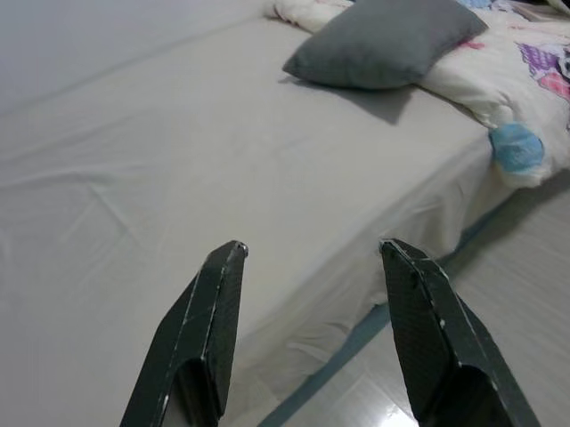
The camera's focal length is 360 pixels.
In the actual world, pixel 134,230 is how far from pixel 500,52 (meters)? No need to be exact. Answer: 0.79 m
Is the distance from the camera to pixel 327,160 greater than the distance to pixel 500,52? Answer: no
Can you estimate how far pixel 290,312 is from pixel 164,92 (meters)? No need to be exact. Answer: 0.61 m
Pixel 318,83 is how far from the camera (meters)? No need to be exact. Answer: 0.77 m
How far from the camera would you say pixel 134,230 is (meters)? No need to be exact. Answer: 0.57 m
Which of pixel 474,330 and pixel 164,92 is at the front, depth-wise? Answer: pixel 474,330
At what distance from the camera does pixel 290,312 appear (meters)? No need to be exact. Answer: 0.49 m
